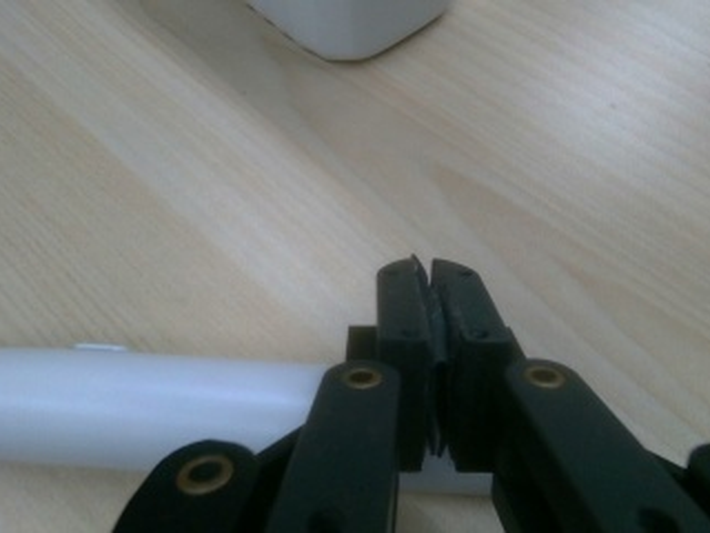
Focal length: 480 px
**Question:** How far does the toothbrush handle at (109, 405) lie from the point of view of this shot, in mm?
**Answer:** 89 millimetres.

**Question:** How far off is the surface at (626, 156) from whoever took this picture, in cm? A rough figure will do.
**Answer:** 16 centimetres.

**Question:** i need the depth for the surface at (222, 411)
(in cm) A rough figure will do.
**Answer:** 9 centimetres.

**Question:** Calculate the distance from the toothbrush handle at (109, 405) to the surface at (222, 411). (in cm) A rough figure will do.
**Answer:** 2 centimetres.

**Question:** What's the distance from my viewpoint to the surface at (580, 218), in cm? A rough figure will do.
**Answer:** 15 centimetres.

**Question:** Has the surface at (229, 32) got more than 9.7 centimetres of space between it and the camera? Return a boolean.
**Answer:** True

